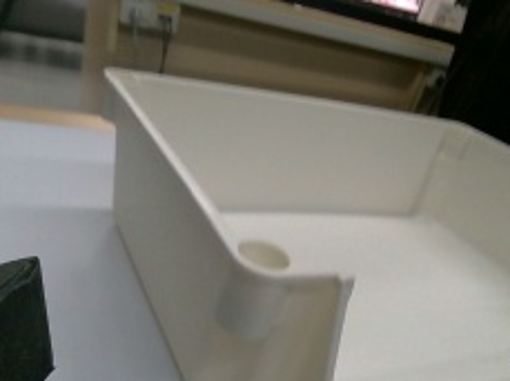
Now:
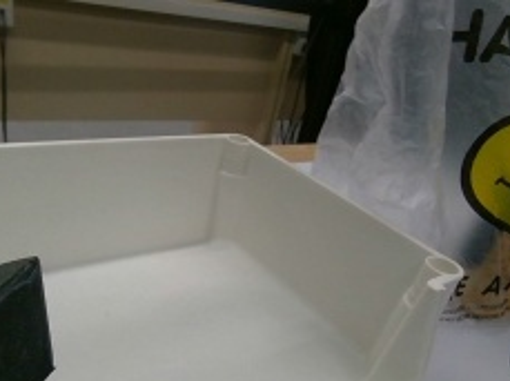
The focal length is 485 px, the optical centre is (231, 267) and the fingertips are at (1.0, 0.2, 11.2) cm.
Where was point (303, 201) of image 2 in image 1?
out of view
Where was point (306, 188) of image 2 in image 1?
out of view
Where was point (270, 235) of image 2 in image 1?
[480, 216]
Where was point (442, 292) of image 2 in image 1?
out of view
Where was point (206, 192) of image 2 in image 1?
[418, 171]
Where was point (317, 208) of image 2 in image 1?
out of view
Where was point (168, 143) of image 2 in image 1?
[389, 120]
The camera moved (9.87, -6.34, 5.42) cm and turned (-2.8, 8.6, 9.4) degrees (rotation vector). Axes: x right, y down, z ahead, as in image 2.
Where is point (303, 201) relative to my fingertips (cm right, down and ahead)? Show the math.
In image 1: out of view, so can't triangulate
Depth ≈ 31.3 cm
Right of the camera = (x - centre x) * depth / focal length = (303 - 231) * 31.3 / 485 = 4.6 cm
Down from the camera = (y - centre y) * depth / focal length = (201 - 267) * 31.3 / 485 = -4.3 cm
From the fingertips = (right, down, depth) - fingertips = (4.6, -4.3, 31.3) - (1.0, 0.2, 11.2) = (3.6, -4.5, 20.1) cm
Would closing now pinch that exact spot? no
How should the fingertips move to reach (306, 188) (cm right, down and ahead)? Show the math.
In image 1: out of view, so can't triangulate
Depth ≈ 31.0 cm
Right of the camera = (x - centre x) * depth / focal length = (306 - 231) * 31.0 / 485 = 4.8 cm
Down from the camera = (y - centre y) * depth / focal length = (188 - 267) * 31.0 / 485 = -5.0 cm
From the fingertips = (right, down, depth) - fingertips = (4.8, -5.0, 31.0) - (1.0, 0.2, 11.2) = (3.8, -5.2, 19.8) cm
Would closing now pinch that exact spot? no
